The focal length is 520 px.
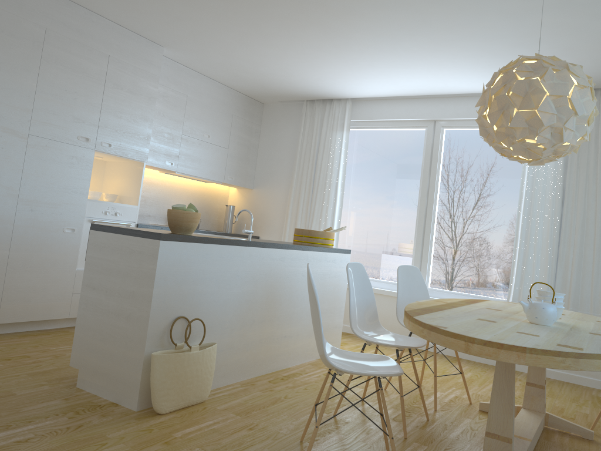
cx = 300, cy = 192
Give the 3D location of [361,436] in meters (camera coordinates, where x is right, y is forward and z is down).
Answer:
(0.33, 2.79, 1.31)

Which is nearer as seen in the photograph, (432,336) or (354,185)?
(432,336)

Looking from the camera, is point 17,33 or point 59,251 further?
point 59,251

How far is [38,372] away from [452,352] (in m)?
3.80

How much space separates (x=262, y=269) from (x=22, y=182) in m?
2.00

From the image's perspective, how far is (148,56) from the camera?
497cm

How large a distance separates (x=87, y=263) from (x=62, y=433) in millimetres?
1012

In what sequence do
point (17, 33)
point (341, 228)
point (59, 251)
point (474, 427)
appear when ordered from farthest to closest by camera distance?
point (341, 228), point (59, 251), point (17, 33), point (474, 427)

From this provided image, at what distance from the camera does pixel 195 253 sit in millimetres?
3072

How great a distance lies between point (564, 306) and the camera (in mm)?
4716

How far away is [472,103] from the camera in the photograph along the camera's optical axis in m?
5.49

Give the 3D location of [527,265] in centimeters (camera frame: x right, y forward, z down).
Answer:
(214, 491, 69)

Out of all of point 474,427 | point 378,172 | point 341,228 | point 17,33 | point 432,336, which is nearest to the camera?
point 432,336

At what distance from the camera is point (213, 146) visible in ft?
20.1

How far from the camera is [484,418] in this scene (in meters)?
3.35

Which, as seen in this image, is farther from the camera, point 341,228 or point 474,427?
point 341,228

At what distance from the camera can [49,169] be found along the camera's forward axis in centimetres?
418

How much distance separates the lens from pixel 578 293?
4.68m

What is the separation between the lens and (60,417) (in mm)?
2563

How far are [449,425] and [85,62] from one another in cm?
391

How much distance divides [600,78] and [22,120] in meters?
4.82

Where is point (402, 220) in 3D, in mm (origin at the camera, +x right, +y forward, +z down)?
(1141, 5819, 311)

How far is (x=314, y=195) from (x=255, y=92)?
147 centimetres
